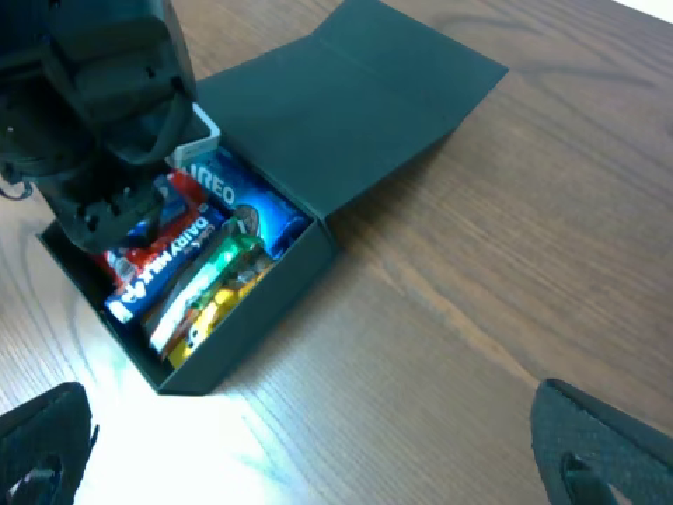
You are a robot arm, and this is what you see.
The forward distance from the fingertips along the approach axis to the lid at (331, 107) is 0.375 m.
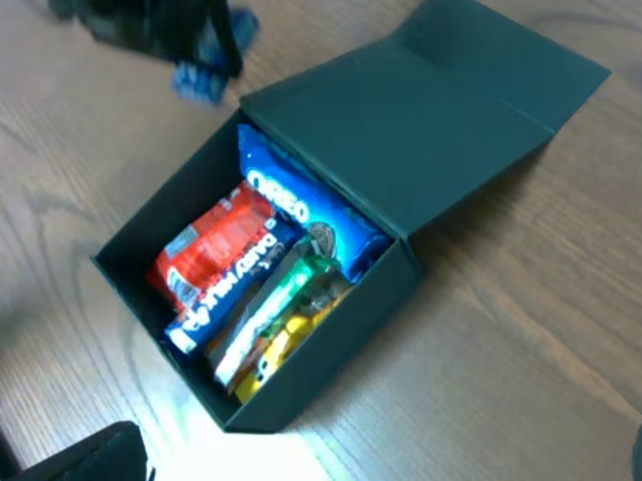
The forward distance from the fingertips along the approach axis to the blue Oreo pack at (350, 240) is 0.264 m.
